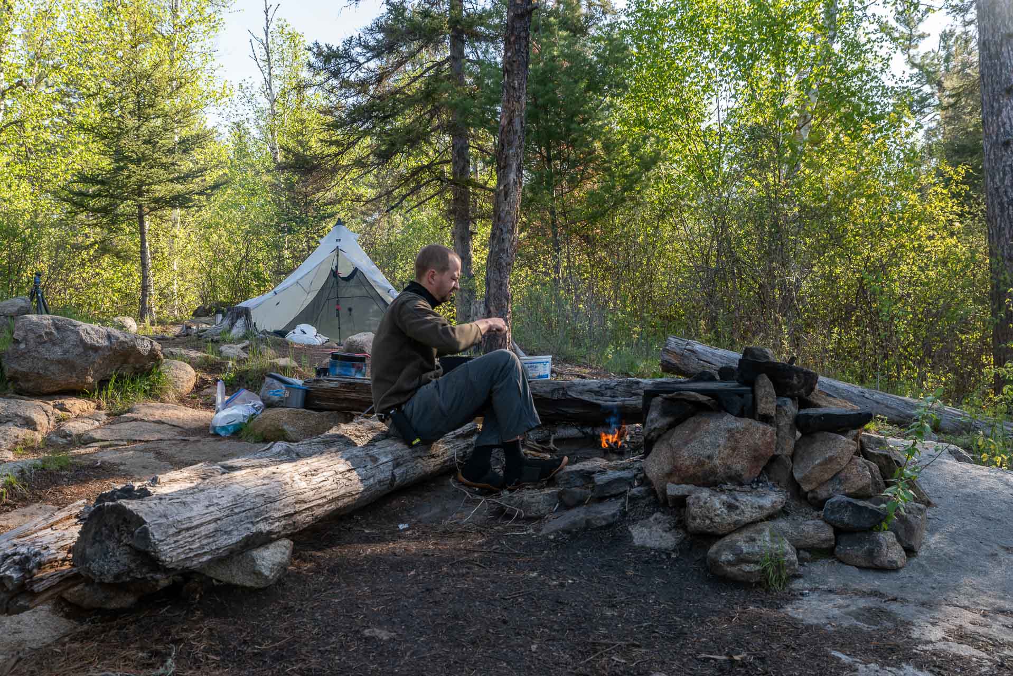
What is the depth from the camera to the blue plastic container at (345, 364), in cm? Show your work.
Opposite edges: (328, 363), (367, 366)
Real span across the view: about 35.1 cm
Span in pixels = sqrt((367 - 328)^2 + (366 - 363)^2) = 39 px
Focal length: about 690 px
Distance = focal length * real span / span in pixels = 690 * 35.1 / 39 = 621.0 cm
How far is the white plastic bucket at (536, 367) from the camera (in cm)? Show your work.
Opposite edges: (520, 360), (551, 360)
Real span across the view: about 25.1 cm
Span in pixels = 551 - 520 = 31 px
Distance = focal length * real span / span in pixels = 690 * 25.1 / 31 = 558.7 cm
